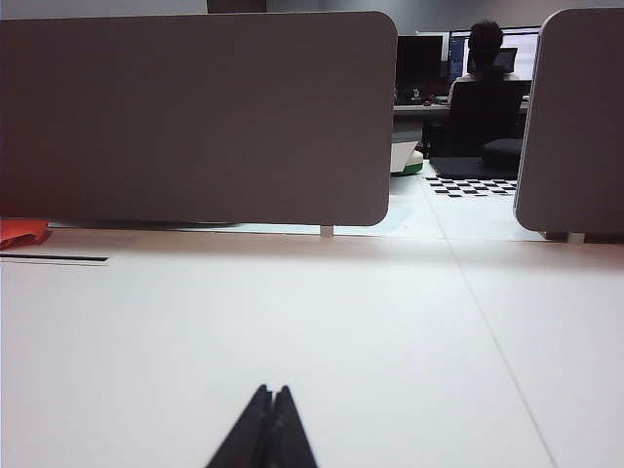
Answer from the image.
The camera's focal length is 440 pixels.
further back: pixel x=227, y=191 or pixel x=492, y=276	Pixel x=227, y=191
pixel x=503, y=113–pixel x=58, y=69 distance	2.581 metres
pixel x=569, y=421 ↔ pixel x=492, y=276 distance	0.274 metres
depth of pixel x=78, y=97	0.701 metres
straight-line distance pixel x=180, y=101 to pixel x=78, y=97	0.166 metres
